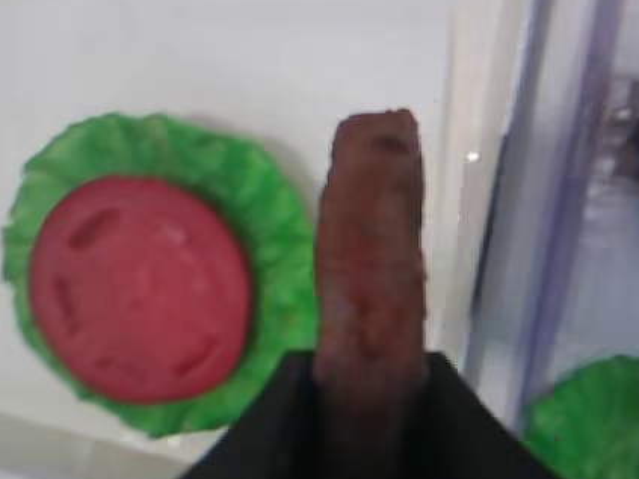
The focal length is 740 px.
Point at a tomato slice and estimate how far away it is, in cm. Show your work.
Location: (141, 295)
Opposite edges: (141, 177), (141, 402)
Span in pixels = 402 − 177 = 225 px
True span ≈ 8.0 cm
Depth = focal length × true span / span in pixels = 740 × 8.0 / 225 = 26.3 cm
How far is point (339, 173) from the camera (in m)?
0.11
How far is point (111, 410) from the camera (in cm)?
27.3
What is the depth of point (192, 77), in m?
0.28
